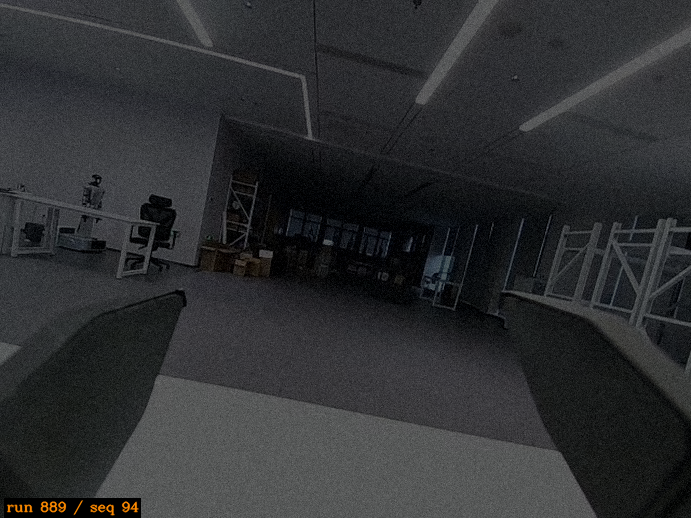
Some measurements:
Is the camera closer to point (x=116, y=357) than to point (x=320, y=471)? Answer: Yep
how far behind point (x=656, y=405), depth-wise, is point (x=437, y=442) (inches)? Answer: 15.2 inches
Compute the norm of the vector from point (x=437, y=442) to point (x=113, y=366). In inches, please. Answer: 17.9 inches
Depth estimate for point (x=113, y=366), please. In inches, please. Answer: 2.6 inches
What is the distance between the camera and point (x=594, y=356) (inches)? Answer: 2.4 inches
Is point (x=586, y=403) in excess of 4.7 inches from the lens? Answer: Nope
